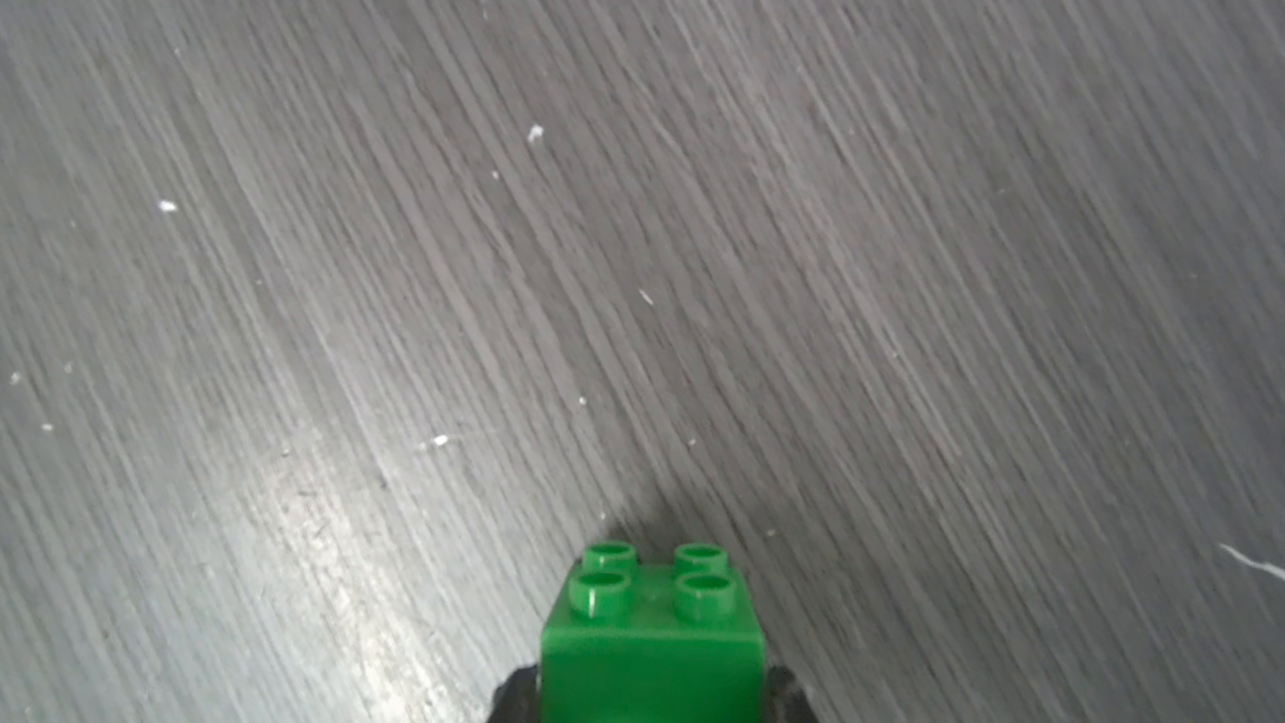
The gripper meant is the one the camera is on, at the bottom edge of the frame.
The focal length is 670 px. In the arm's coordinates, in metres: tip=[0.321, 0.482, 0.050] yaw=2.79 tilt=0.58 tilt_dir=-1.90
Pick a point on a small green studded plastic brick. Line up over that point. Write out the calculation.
Small green studded plastic brick: pixel (648, 643)
Going straight down, the gripper lands at: (664, 700)
Gap right in the picture ≈ -0.002 m
Gap up in the picture ≈ 0.009 m
Picture right, in the arm's axes = (cos(yaw), sin(yaw)) = (cos(2.79), sin(2.79)) = (-0.939, 0.344)
Picture up, in the arm's axes = (-sin(yaw), cos(yaw)) = (-0.344, -0.939)
Move = gap right · picture right + gap up · picture up = -0.002 · (-0.939, 0.344) + 0.009 · (-0.344, -0.939) = (-0.001, -0.009) m
New position = tip + move = (0.321, 0.482) + (-0.001, -0.009) = (0.320, 0.473) m
Distance to move = √((-0.001)² + (-0.009)²) = 0.009 m
Already lined up (within 0.02 m)? 0.009 < 0.02, so yes
